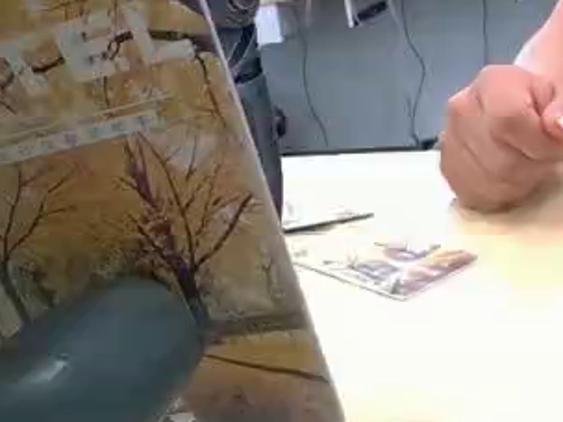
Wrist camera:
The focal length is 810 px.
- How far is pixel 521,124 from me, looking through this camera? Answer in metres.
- 0.482 metres
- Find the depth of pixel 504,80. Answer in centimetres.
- 49.8 centimetres
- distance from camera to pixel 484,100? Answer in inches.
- 19.6 inches
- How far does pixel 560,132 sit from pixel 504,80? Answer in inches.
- 1.8 inches
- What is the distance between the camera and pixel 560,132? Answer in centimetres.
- 47.9 centimetres
